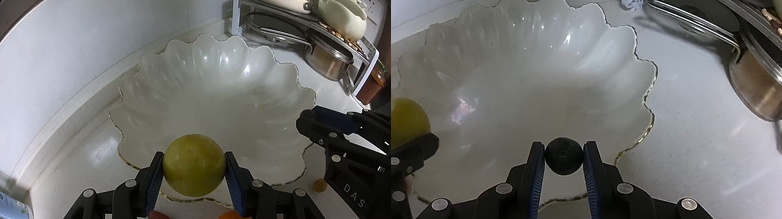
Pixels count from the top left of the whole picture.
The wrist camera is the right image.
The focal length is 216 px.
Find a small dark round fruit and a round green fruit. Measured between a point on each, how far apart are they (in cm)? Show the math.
Small dark round fruit: at (564, 156), depth ≈ 11.4 cm
Round green fruit: at (401, 122), depth ≈ 11.4 cm
Offset across the image ≈ 11.1 cm
Depth offset = 11.4 - 11.4 = 0.0 cm
Straight-line distance = sqrt(offset across the image^2 + depth offset^2) = sqrt(11.1^2 + 0.0^2) = 11.1 cm
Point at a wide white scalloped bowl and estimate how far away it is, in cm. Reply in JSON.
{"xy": [525, 66], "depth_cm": 27.8}
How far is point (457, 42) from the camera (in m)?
0.27
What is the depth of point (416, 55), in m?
0.22
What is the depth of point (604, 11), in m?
0.39
